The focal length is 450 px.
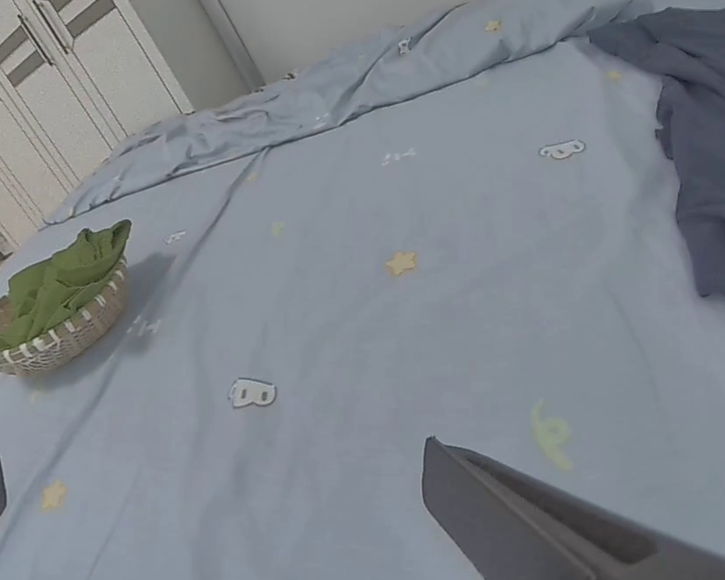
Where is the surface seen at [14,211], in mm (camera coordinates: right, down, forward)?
(-1804, -391, 1883)

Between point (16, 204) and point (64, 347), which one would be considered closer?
point (64, 347)

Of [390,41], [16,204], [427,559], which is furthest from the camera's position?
[16,204]

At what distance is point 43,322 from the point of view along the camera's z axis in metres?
0.470

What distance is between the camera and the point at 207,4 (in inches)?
63.37

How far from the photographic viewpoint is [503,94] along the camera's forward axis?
2.250 feet

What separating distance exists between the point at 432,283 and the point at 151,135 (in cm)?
116.4

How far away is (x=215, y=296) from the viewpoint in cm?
54.3

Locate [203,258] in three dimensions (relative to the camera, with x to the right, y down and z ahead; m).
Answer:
(-0.228, -0.045, 0.631)

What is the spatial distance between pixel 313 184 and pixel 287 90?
436mm

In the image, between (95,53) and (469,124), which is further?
(95,53)

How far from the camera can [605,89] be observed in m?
0.576

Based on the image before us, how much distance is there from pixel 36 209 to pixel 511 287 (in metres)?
2.304

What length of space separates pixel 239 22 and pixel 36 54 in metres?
0.870

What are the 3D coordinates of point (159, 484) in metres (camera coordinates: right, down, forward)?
(-0.161, 0.171, 0.347)

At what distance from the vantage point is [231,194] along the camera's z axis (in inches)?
30.81

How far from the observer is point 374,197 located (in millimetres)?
591

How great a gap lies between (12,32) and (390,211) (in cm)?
174.0

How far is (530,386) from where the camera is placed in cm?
32.7

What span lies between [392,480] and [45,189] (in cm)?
217.2

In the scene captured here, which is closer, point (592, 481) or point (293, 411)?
point (592, 481)

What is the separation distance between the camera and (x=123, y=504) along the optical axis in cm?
33.9

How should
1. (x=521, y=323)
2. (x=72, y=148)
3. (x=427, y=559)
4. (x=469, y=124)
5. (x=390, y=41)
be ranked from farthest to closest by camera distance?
(x=72, y=148) > (x=390, y=41) > (x=469, y=124) > (x=521, y=323) > (x=427, y=559)
